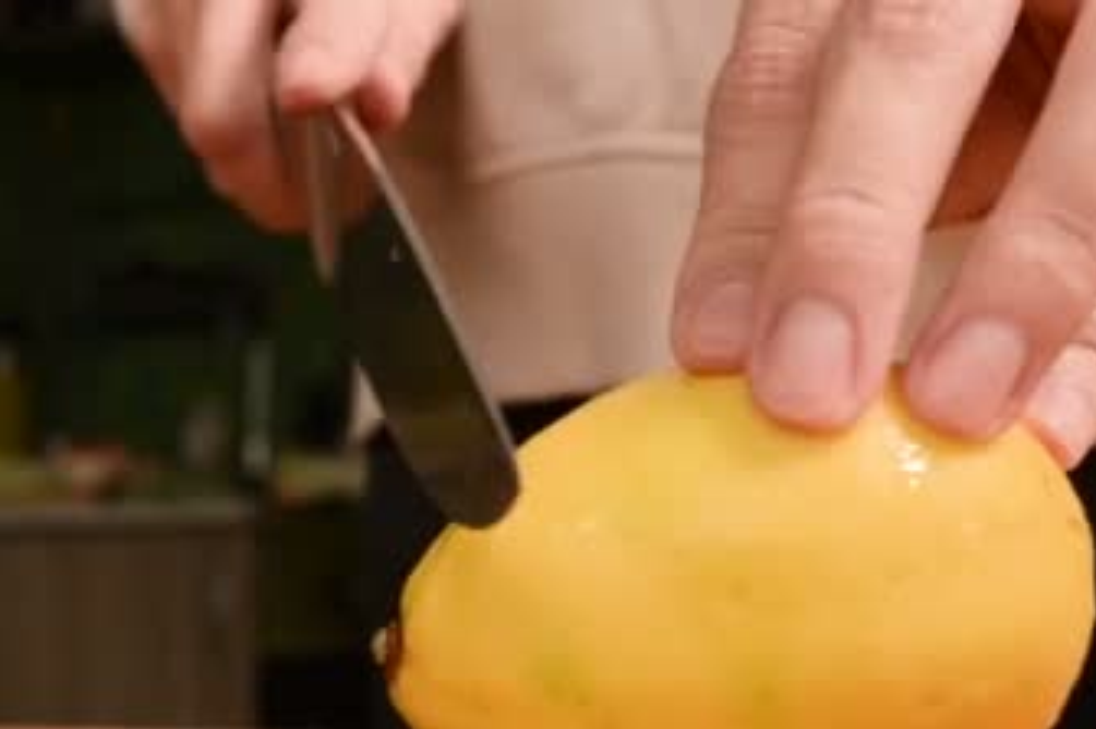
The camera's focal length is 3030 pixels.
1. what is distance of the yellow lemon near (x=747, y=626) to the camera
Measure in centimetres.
38.2
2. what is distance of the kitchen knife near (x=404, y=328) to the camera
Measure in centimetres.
40.8
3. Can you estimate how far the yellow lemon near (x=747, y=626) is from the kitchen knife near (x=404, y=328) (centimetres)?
6.3
